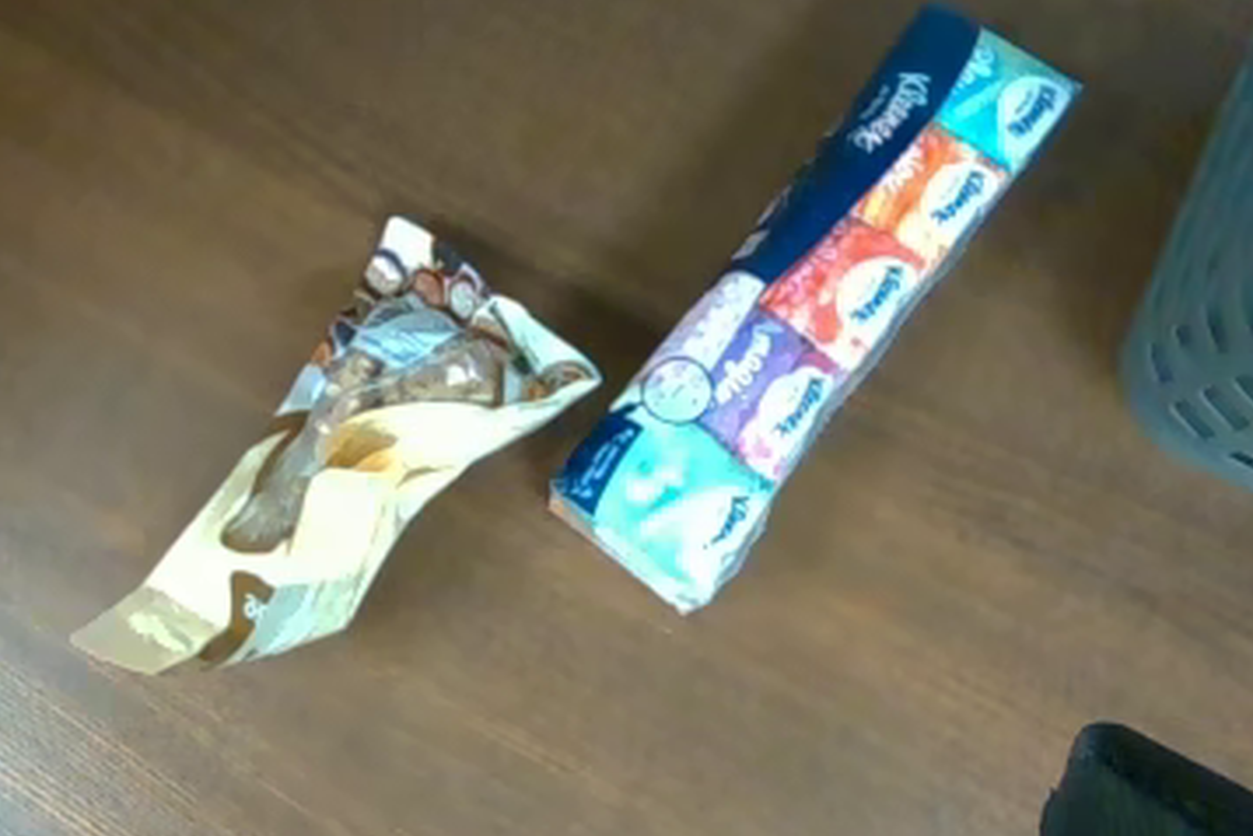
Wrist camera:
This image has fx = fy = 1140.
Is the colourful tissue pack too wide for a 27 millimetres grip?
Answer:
Yes
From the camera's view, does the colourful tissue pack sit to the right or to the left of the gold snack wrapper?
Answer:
Right
